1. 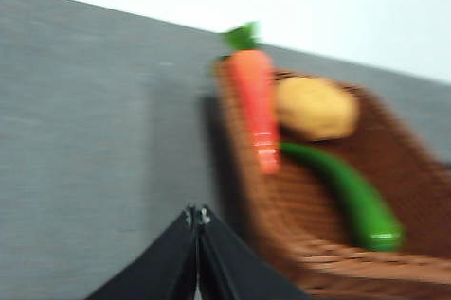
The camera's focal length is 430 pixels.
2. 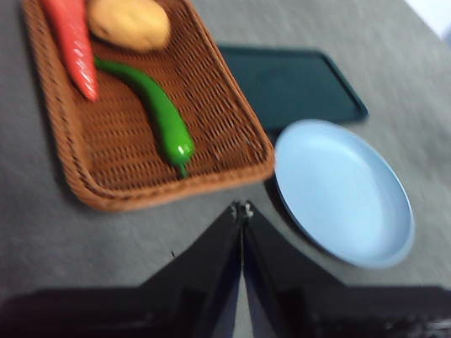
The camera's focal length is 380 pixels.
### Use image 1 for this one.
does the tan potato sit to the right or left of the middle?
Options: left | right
right

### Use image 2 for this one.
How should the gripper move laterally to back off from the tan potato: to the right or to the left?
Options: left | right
right

